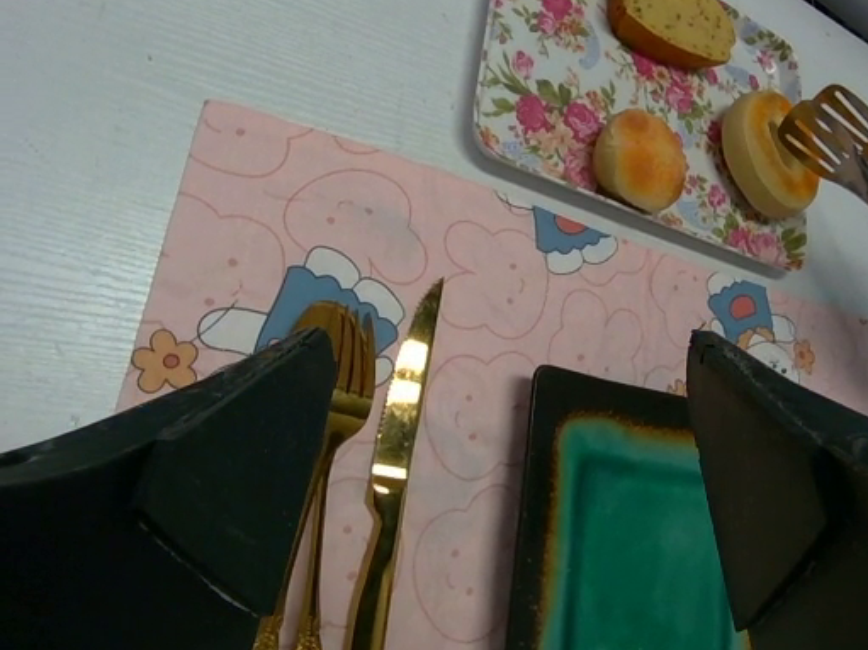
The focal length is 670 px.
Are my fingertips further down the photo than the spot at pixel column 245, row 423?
No
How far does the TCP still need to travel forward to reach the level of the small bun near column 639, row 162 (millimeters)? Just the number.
233
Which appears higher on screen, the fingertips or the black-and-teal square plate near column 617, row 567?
The fingertips
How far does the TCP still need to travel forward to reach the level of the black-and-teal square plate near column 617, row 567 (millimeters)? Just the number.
24
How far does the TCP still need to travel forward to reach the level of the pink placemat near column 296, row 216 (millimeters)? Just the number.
146
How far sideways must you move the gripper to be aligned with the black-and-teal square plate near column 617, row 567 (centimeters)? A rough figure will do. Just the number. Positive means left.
-5
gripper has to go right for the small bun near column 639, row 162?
Yes
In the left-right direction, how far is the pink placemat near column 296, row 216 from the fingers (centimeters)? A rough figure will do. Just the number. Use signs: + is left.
11
